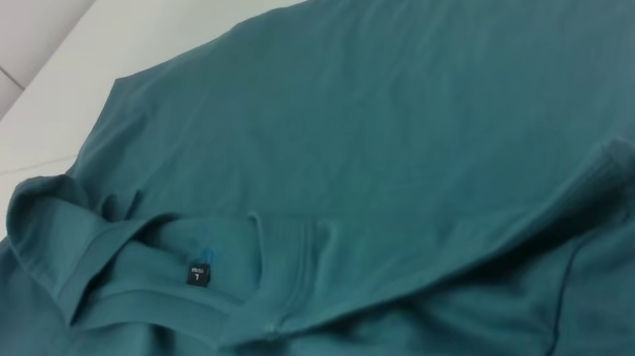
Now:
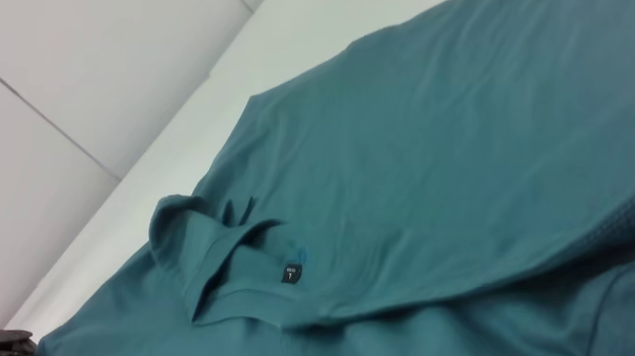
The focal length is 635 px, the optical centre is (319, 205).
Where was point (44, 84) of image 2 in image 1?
out of view
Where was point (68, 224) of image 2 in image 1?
out of view
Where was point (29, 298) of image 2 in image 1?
out of view
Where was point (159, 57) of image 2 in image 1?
out of view
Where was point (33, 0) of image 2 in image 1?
out of view
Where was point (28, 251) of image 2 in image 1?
out of view
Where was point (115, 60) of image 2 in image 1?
out of view
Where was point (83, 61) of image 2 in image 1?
out of view
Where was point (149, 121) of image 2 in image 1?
out of view
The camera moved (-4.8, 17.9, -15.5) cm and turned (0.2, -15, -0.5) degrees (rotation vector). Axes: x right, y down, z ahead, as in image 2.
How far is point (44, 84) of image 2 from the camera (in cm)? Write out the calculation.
In image 1: out of view, so can't triangulate
Estimated depth ~ 95.1 cm
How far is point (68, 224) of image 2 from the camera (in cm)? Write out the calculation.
In image 1: out of view, so can't triangulate
Estimated depth ~ 96.6 cm
